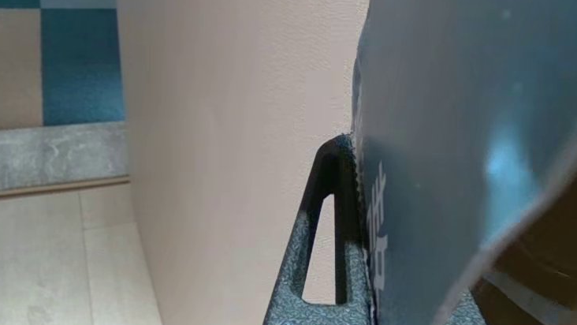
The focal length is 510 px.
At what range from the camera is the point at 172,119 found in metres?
0.604

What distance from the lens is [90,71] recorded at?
1642 mm

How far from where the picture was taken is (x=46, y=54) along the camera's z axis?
1.672 m

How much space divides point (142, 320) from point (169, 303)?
0.194 m

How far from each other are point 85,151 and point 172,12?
95.6cm

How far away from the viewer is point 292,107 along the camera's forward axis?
28.2cm

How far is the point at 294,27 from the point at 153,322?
0.921 meters

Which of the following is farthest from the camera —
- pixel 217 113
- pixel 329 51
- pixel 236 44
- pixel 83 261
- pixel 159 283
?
pixel 83 261

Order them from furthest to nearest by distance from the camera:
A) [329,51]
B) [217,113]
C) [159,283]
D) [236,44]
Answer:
[159,283] > [217,113] > [236,44] > [329,51]

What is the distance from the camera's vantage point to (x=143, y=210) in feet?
3.315

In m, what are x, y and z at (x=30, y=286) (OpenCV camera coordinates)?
(-0.541, 0.261, 1.074)

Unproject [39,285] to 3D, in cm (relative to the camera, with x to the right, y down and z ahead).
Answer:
(-52.4, 26.1, 107.9)

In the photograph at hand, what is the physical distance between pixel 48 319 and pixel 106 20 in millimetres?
1207

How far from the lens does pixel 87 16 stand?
1.884m

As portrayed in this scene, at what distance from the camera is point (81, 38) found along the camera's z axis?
5.814 ft

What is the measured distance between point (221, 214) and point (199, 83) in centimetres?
11.9

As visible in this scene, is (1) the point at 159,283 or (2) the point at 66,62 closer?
(1) the point at 159,283

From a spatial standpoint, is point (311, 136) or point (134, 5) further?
point (134, 5)

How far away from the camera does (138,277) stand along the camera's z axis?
1121 mm

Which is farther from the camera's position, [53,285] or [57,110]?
[57,110]

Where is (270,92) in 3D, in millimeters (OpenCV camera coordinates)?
(-10, -41, 306)

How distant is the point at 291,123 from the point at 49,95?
4.711 ft

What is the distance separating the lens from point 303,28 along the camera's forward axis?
25.4cm
